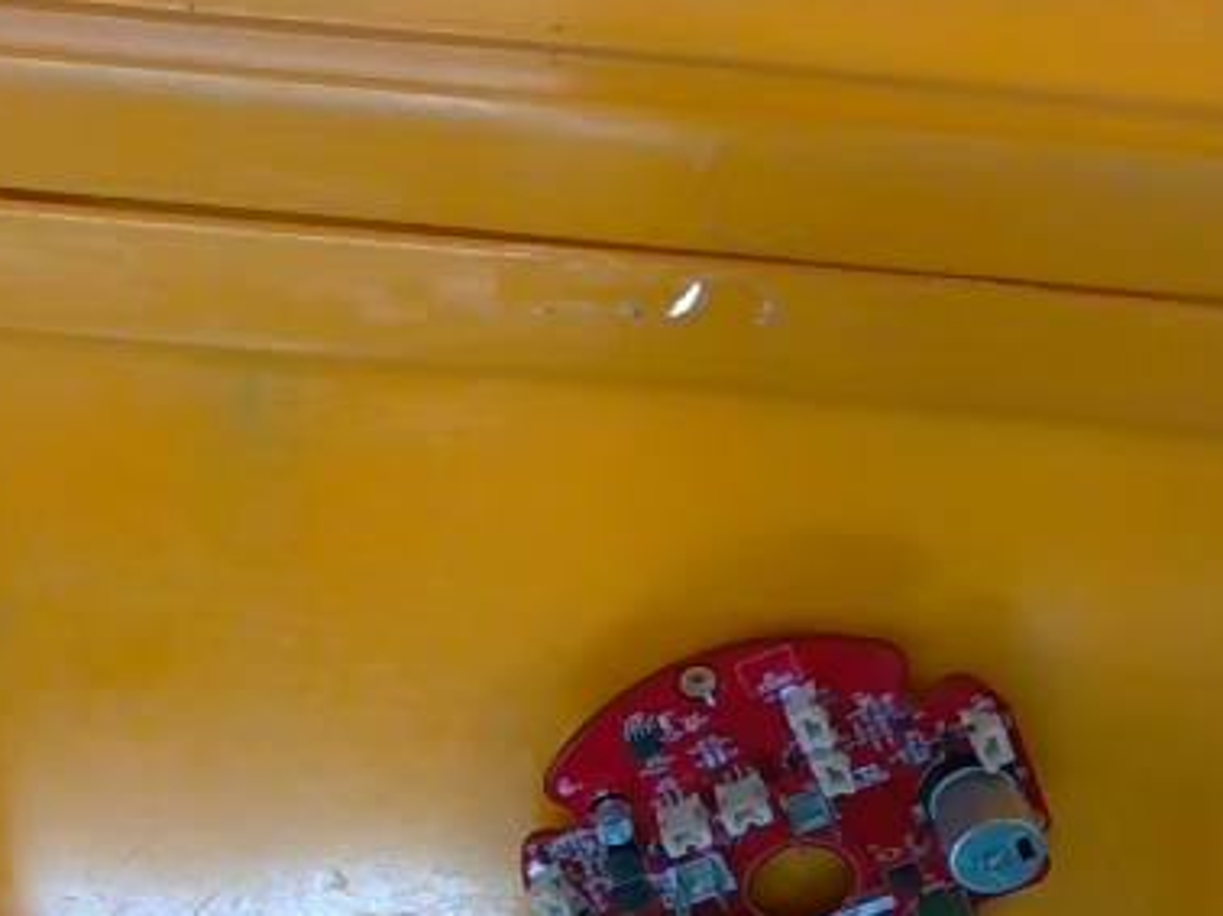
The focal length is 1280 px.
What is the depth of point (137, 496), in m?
0.219
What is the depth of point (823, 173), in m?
0.137
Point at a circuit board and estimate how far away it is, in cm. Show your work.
Position in the image: (681, 797)
Edges: (528, 894), (1030, 769)
Span in the image = sqrt((1030 - 528)**2 + (894 - 769)**2) = 517 px
Physical span ~ 9.0 cm
Distance from the camera = focal length * physical span / span in the image = 1280 * 9.0 / 517 = 22.3 cm
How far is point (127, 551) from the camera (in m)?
0.222
